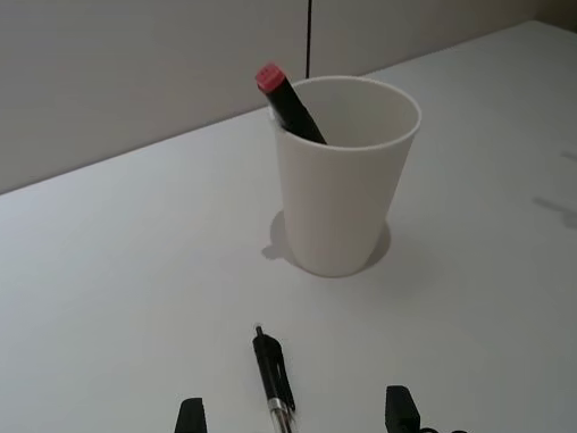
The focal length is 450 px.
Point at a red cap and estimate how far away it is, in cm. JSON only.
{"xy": [270, 77], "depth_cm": 21.7}
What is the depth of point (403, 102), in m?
0.27
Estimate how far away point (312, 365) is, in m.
0.27
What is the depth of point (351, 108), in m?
0.30
